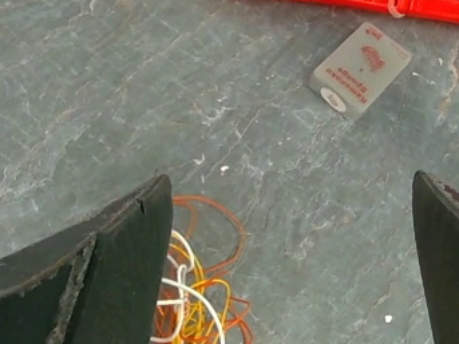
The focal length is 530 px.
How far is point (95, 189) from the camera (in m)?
0.452
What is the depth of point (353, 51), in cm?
58.0
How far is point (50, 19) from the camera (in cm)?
52.0
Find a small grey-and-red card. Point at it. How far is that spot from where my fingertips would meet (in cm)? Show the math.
Where the fingertips would meet: pixel (290, 189), depth ≈ 14.9 cm
Small grey-and-red card: pixel (361, 66), depth ≈ 57.3 cm
Ahead = object depth − fingertip depth = 57.3 − 14.9 = 42.4 cm
Right of the fingertips ≈ 7.1 cm
Down from the fingertips ≈ -7.8 cm
Distance = √(ahead² + right² + down²) = √(42.4² + 7.1² + (-7.8)²) = 43.7 cm
